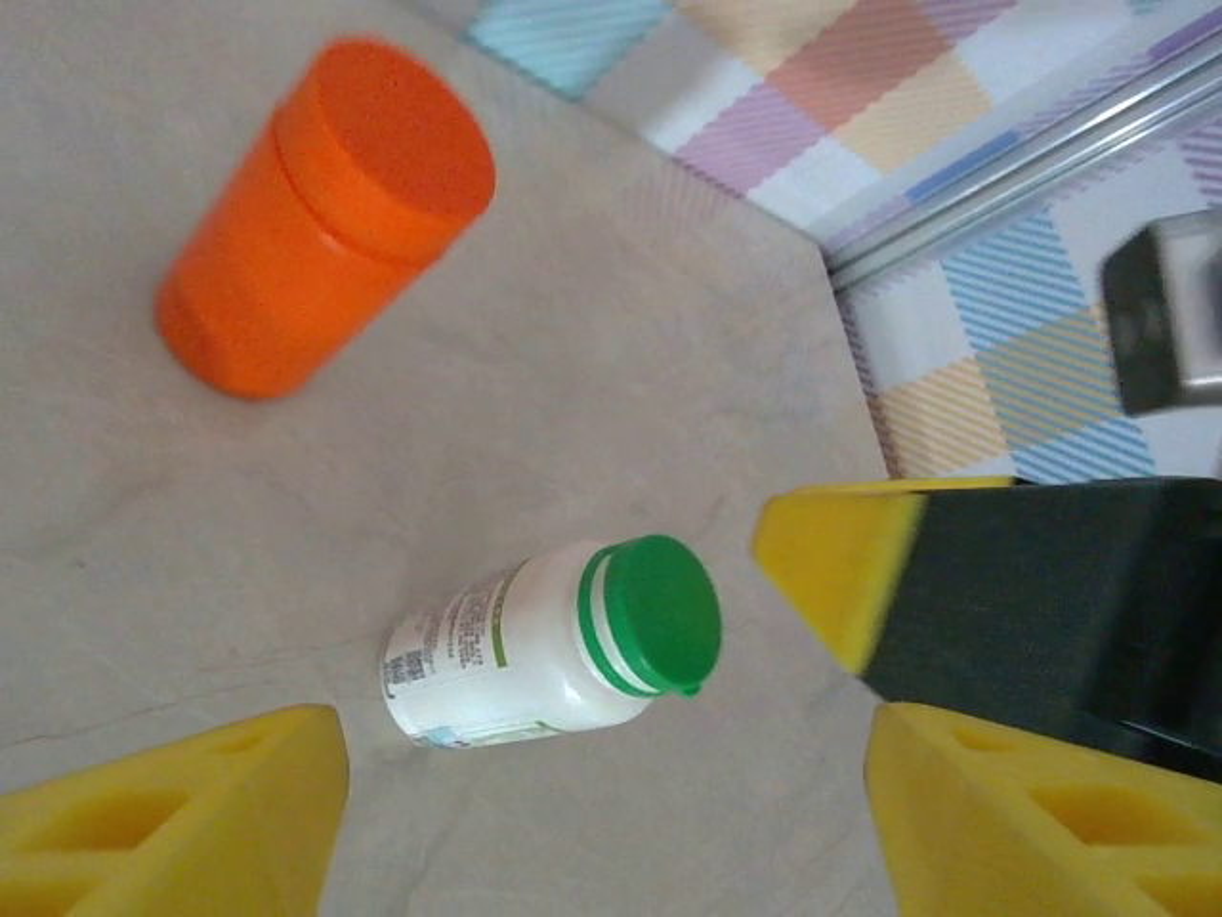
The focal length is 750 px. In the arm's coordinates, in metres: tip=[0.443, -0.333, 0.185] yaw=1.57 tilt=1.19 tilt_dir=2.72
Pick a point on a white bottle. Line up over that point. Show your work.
White bottle: pixel (575, 639)
Spot straight below the gripper: (163, 835)
Gap right in the image ≈ 0.054 m
Gap up in the image ≈ 0.041 m
Image right, in the arm's axes = (cos(yaw), sin(yaw)) = (cos(1.57), sin(1.57)) = (0.001, 1.000)
Image up, in the arm's axes = (-sin(yaw), cos(yaw)) = (-1.000, 0.001)
Move = gap right · image right + gap up · image up = 0.054 · (0.001, 1.000) + 0.041 · (-1.000, 0.001) = (-0.041, 0.054) m
Target = tip + move = (0.443, -0.333) + (-0.041, 0.054) = (0.402, -0.279) m
Length of the move = √((-0.041)² + 0.054²) = 0.068 m
Lined up already (within 0.02 m)? 0.068 ≥ 0.02, so no
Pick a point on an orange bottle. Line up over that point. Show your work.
Orange bottle: pixel (367, 172)
Spot straight below the gripper: (163, 835)
Gap right in the image ≈ -0.030 m (measured in the arm's xy plane; from this camera angle, the point appears right of the landing spot)
Gap up in the image ≈ 0.121 m
Image right, in the arm's axes = (cos(yaw), sin(yaw)) = (cos(1.57), sin(1.57)) = (0.001, 1.000)
Image up, in the arm's axes = (-sin(yaw), cos(yaw)) = (-1.000, 0.001)
Move = gap right · image right + gap up · image up = -0.030 · (0.001, 1.000) + 0.121 · (-1.000, 0.001) = (-0.121, -0.030) m
Target = tip + move = (0.443, -0.333) + (-0.121, -0.030) = (0.322, -0.363) m
Length of the move = √((-0.121)² + (-0.030)²) = 0.125 m
Lined up already (within 0.02 m)? 0.125 ≥ 0.02, so no
